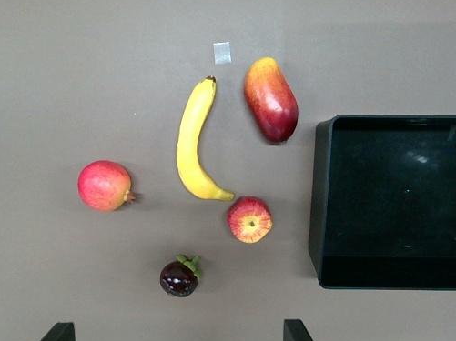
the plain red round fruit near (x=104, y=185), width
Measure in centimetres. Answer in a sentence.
From the image, the width of the plain red round fruit near (x=104, y=185) is estimated at 8.0 cm.
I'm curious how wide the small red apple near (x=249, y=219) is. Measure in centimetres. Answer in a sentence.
Edge to edge, the small red apple near (x=249, y=219) spans 6.6 cm.
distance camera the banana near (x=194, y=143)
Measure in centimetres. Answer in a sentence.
Measured from the camera, the banana near (x=194, y=143) is 52.7 cm away.
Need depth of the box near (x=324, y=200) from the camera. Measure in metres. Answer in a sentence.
Relative to the camera, the box near (x=324, y=200) sits at a depth of 0.483 m.
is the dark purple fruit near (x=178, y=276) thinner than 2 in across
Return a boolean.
False
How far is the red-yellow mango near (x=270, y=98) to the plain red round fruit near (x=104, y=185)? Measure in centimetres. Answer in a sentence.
The actual distance between the red-yellow mango near (x=270, y=98) and the plain red round fruit near (x=104, y=185) is close to 26.6 cm.
